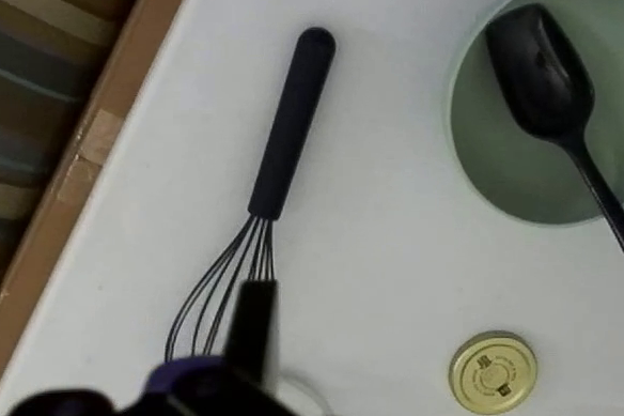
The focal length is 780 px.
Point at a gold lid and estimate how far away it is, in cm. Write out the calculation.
Position in the image: (492, 378)
Edge pixels: (461, 404), (523, 343)
Apparent size = √((523 − 461)² + (404 − 343)²) = 87 px
Real size ≈ 6.4 cm
Distance = focal length × real size / apparent size = 780 × 6.4 / 87 = 57.4 cm
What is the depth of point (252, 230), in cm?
51.8
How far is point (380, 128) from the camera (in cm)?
51.4
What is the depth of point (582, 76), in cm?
49.0
